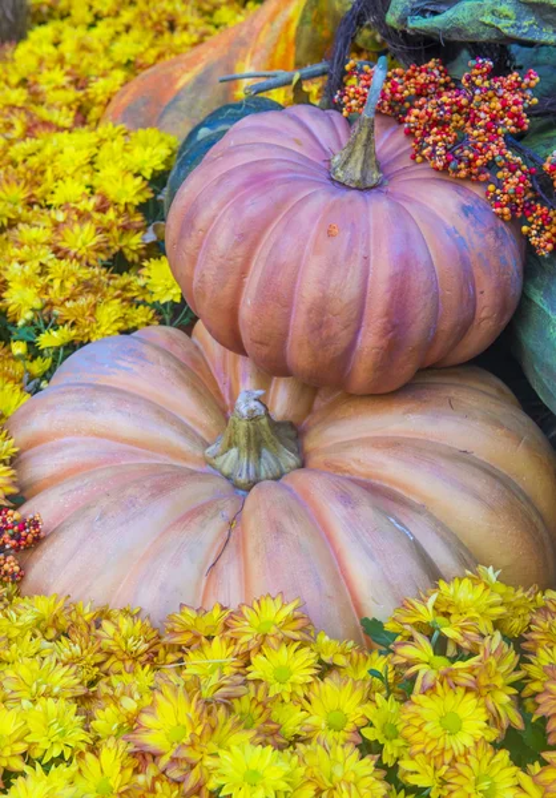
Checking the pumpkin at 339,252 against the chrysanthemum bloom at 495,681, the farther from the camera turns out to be the pumpkin.
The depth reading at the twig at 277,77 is 122.0 centimetres.
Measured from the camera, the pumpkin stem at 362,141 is 93.9 centimetres away.
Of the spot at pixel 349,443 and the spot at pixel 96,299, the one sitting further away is the spot at pixel 96,299.
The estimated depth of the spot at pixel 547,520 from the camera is 98.4 centimetres.
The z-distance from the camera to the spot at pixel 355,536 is 90.4 centimetres.
